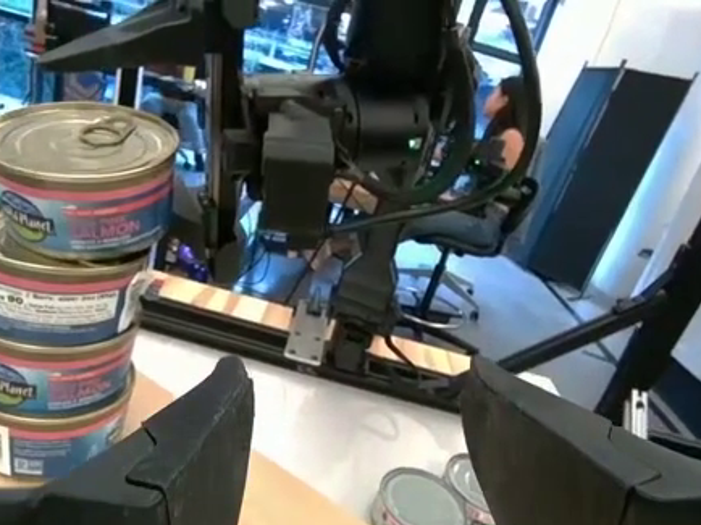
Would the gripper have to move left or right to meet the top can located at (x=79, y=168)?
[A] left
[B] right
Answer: [A] left
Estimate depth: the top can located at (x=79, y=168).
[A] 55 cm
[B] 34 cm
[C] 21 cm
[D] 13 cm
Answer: [C] 21 cm
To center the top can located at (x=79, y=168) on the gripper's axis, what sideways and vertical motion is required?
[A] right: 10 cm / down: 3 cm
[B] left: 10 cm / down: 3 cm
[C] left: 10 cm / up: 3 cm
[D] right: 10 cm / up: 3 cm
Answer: [C] left: 10 cm / up: 3 cm
